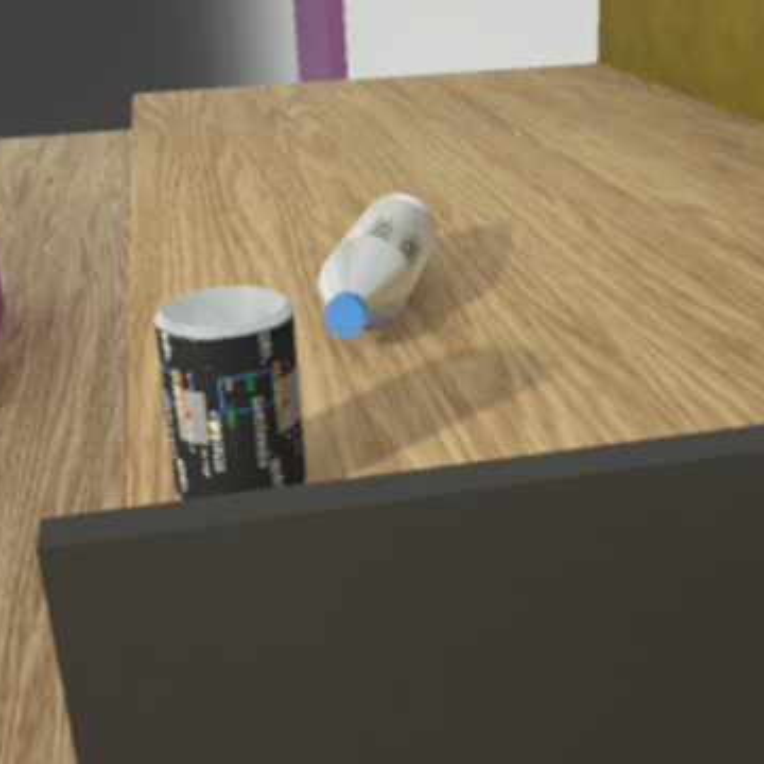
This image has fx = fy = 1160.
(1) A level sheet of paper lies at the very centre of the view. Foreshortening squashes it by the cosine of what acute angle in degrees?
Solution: 67
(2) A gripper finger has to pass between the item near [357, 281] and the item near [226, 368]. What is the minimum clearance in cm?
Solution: 15.3
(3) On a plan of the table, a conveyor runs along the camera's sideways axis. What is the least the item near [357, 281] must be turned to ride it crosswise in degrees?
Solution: 12
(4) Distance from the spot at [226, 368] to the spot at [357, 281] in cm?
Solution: 25.9
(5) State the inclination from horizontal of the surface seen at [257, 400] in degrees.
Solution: 90
